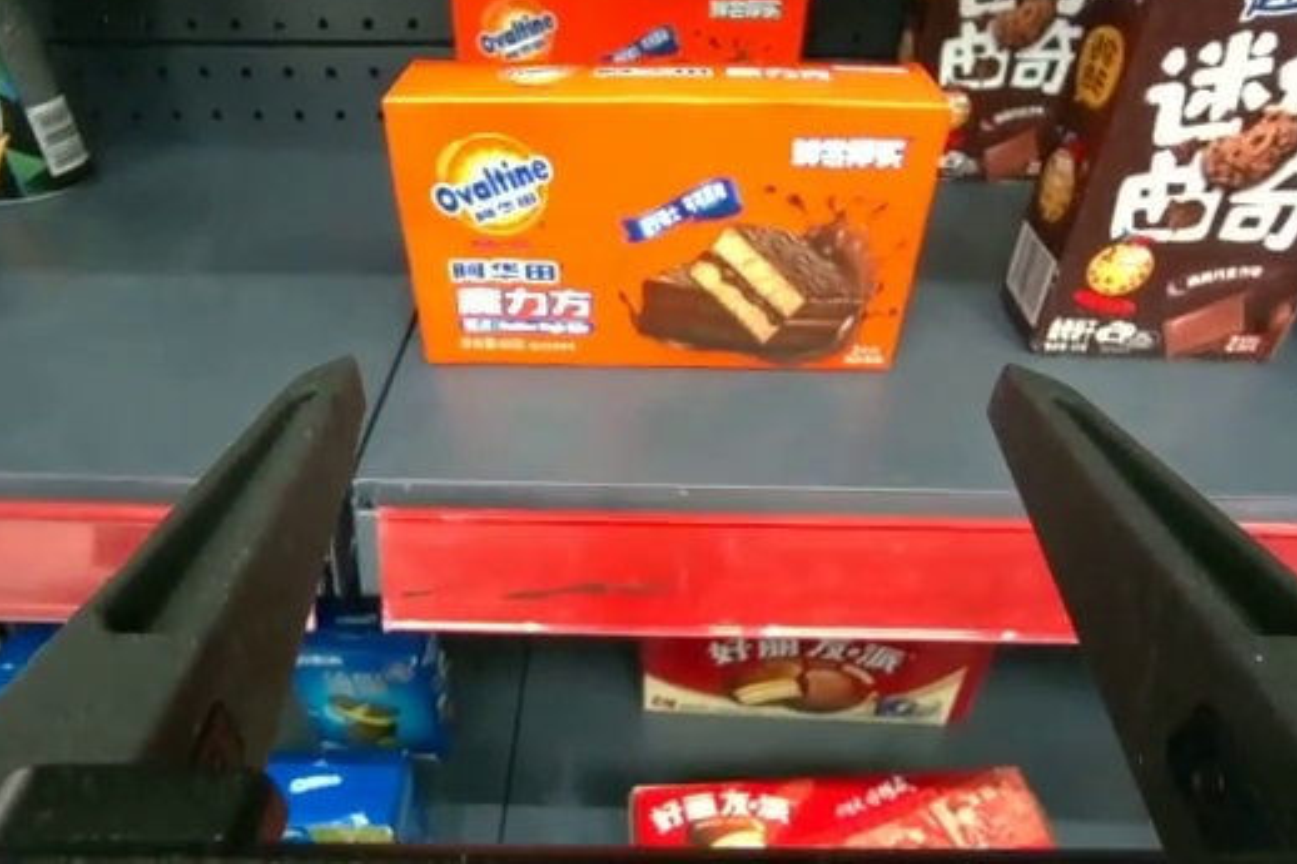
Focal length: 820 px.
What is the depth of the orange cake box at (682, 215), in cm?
25.9
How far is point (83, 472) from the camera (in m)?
0.26
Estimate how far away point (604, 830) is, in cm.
56.6
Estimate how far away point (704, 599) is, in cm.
25.5
